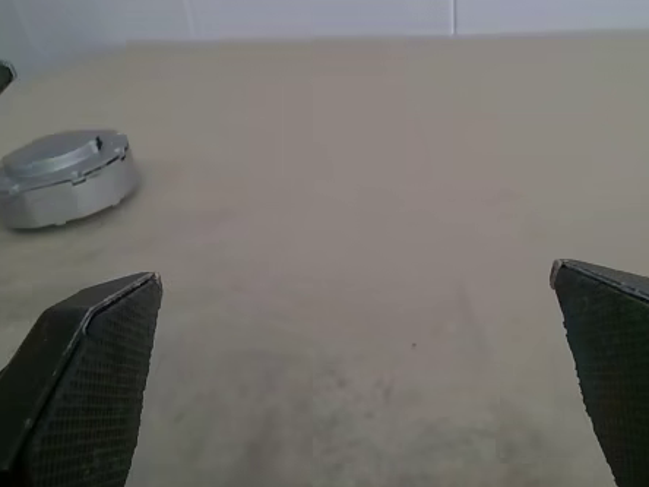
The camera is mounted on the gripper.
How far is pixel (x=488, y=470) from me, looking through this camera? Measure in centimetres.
About 17.0 centimetres
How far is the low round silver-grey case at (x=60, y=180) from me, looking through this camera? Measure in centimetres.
About 31.1 centimetres
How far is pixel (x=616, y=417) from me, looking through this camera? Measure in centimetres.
About 8.5 centimetres
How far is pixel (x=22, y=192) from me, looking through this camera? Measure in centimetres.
About 30.7 centimetres
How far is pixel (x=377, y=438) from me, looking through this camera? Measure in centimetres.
About 18.4 centimetres
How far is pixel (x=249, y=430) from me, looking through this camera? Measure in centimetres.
About 19.2 centimetres
